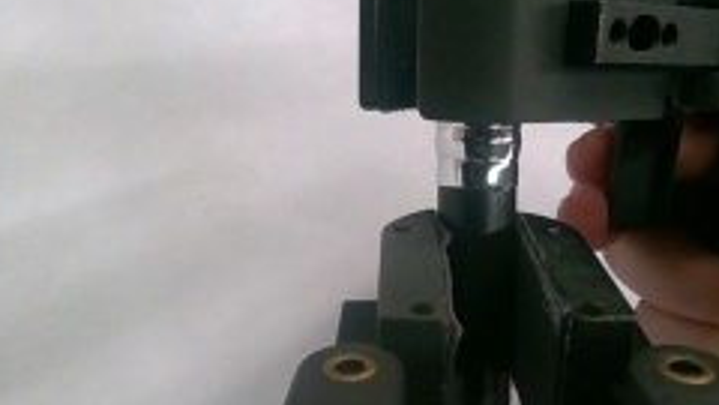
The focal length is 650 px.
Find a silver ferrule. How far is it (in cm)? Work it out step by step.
Position in the image: (477, 148)
Endpoints: (438, 157), (516, 157)
Apparent size = 516 - 438 = 78 px
Actual size ~ 1.0 cm
Distance from the camera = focal length * actual size / apparent size = 650 * 1.0 / 78 = 8.3 cm
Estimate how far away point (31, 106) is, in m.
0.162
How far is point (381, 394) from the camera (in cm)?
6.7
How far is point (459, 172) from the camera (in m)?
0.087
